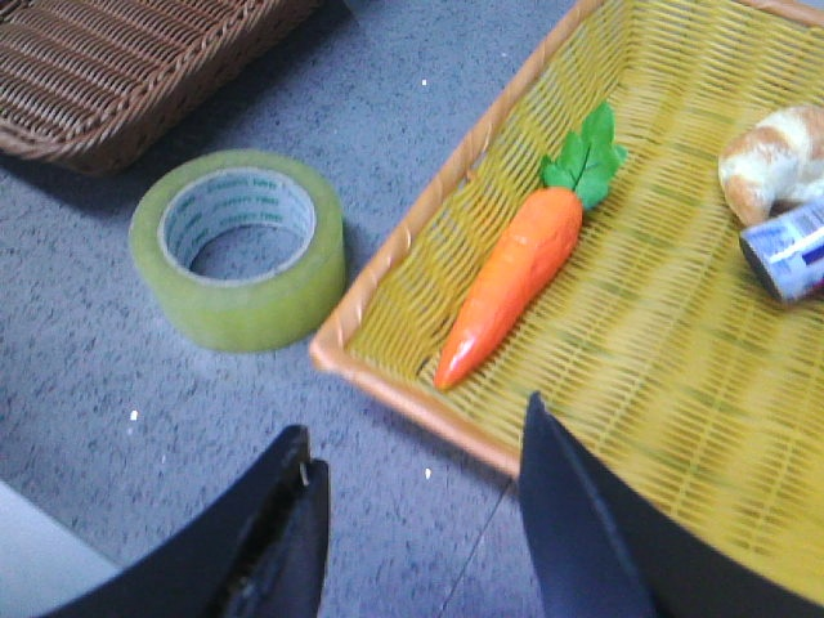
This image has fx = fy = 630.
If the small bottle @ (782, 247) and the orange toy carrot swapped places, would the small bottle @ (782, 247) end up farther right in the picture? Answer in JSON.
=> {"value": "no"}
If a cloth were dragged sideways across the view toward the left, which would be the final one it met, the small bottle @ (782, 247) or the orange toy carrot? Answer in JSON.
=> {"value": "the orange toy carrot"}
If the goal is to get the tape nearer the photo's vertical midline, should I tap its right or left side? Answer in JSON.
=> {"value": "left"}
